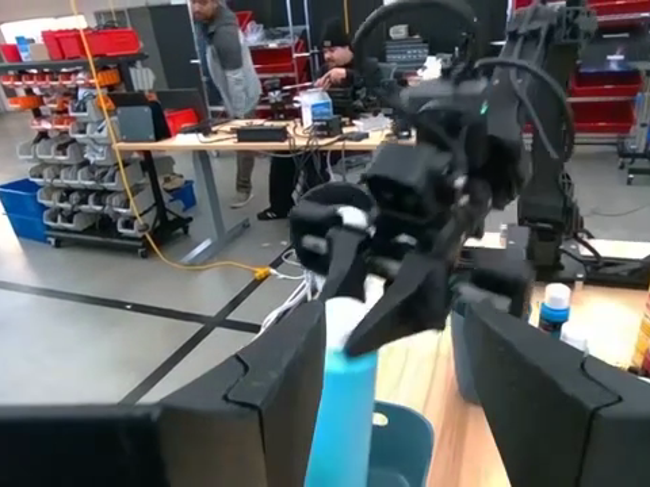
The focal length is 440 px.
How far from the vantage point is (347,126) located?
7.498 ft

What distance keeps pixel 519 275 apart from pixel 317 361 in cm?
20.0

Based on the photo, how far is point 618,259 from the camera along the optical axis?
0.689m

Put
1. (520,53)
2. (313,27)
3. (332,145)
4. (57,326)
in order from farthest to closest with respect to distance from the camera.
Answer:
(313,27) → (57,326) → (332,145) → (520,53)

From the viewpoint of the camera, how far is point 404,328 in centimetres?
27.8

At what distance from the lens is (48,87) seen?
277.2 cm

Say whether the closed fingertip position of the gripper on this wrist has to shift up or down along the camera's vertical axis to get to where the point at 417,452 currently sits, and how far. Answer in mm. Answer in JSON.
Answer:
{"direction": "down", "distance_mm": 166}

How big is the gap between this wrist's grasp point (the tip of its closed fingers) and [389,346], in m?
0.504

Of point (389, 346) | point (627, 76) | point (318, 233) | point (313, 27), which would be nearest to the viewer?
point (318, 233)

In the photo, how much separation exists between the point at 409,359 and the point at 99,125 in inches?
102.68

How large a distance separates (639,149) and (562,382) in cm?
448.8

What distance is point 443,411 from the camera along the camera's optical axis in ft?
1.569

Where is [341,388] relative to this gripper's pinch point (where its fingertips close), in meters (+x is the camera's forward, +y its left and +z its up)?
(0.142, 0.008, -0.064)

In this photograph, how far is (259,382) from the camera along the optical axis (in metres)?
0.067

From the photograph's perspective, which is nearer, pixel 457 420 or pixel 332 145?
pixel 457 420

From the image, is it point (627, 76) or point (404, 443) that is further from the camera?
point (627, 76)

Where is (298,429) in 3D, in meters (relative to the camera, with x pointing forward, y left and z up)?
(0.079, 0.005, -0.034)

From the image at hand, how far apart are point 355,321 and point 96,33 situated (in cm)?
283.0

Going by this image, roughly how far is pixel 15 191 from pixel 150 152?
1225mm

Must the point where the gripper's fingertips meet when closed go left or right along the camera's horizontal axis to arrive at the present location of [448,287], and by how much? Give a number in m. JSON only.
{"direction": "right", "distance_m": 0.064}

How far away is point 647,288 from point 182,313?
208.4 cm

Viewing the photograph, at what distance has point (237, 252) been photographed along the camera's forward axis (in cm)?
291.7

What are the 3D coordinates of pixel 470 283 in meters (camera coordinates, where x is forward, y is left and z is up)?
(0.281, -0.096, -0.026)

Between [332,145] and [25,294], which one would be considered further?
[25,294]

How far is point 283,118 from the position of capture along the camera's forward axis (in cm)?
272.2

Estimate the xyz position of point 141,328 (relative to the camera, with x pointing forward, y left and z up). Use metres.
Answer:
(2.218, 0.897, -0.417)

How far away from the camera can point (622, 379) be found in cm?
6.2
